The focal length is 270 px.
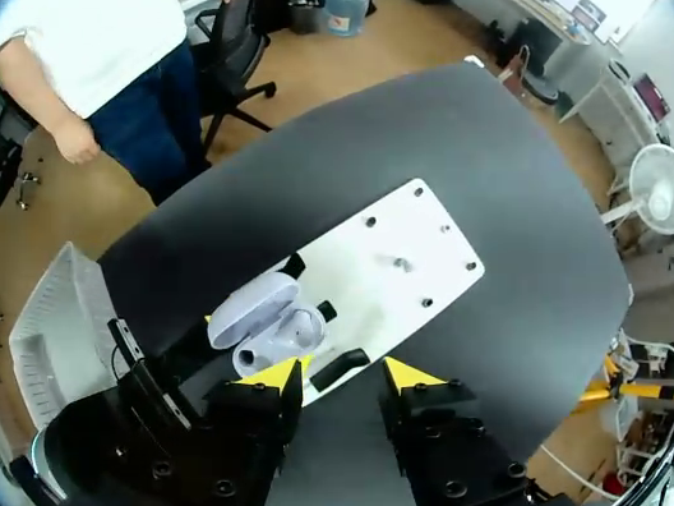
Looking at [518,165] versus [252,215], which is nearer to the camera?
[252,215]

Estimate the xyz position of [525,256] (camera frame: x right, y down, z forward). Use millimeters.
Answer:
(287, 2, 341)

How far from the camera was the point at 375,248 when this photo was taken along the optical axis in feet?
1.078

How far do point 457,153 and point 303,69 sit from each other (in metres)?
1.421

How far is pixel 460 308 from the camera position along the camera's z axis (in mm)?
320

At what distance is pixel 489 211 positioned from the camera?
355mm

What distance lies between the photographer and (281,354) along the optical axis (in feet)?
0.405

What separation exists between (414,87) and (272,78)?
4.236ft

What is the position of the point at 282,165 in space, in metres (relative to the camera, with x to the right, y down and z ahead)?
(-0.076, -0.122, 0.359)

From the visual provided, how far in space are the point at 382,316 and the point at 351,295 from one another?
0.044 meters

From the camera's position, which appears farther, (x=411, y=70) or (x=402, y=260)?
(x=411, y=70)

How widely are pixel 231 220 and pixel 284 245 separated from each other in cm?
8.1

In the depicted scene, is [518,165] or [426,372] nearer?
[426,372]

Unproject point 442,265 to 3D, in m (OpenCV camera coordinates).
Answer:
(0.134, 0.015, 0.327)

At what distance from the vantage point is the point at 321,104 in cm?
128.1

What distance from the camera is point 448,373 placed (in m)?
0.300

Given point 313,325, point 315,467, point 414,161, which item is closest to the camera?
point 313,325

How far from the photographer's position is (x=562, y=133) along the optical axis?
1415 mm

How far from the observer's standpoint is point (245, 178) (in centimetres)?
35.3

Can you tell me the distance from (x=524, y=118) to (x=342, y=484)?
727 mm

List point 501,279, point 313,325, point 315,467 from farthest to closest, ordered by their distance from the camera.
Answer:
point 501,279 → point 315,467 → point 313,325

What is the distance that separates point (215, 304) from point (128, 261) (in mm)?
171

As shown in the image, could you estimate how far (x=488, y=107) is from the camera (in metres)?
0.412
